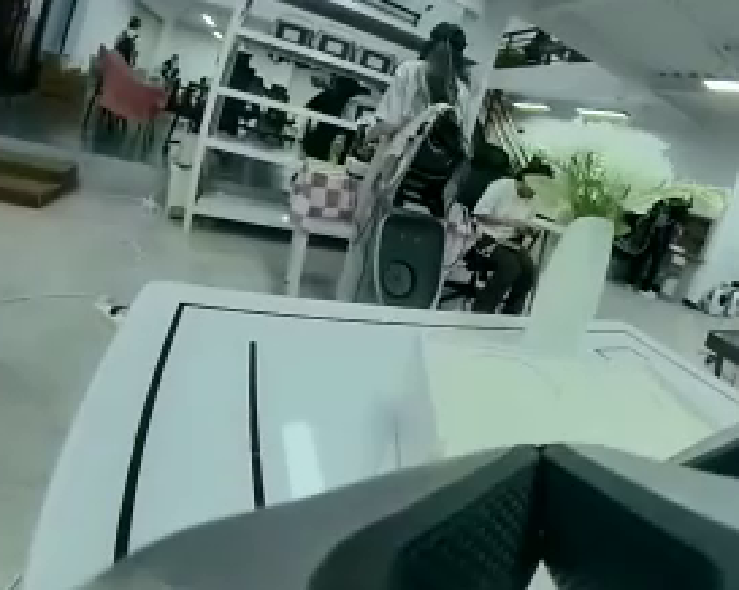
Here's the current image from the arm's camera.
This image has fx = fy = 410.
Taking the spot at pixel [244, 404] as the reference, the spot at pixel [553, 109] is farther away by 12.6 feet.
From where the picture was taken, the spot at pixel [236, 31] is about 8.4 feet away.
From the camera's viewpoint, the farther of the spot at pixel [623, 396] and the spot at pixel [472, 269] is the spot at pixel [472, 269].
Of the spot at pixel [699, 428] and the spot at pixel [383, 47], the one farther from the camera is the spot at pixel [383, 47].
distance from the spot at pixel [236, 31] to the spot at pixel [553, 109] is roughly 11.6 feet
